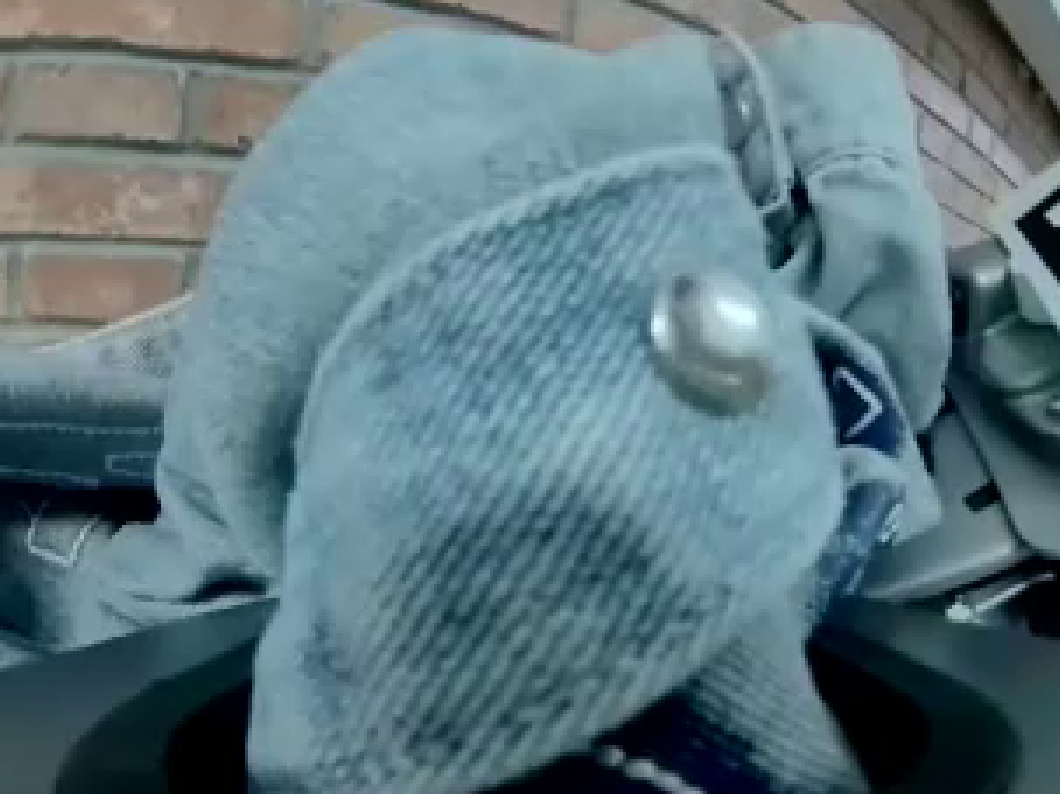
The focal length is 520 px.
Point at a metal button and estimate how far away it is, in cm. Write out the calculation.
Position in the image: (708, 341)
Edges: (648, 342), (771, 342)
Span in the image = 771 − 648 = 123 px
Actual span ≈ 1.9 cm
Depth = focal length × actual span / span in the image = 520 × 1.9 / 123 = 8.0 cm
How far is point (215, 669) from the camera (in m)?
0.072
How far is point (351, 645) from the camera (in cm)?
6.8
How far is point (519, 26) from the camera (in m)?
0.341
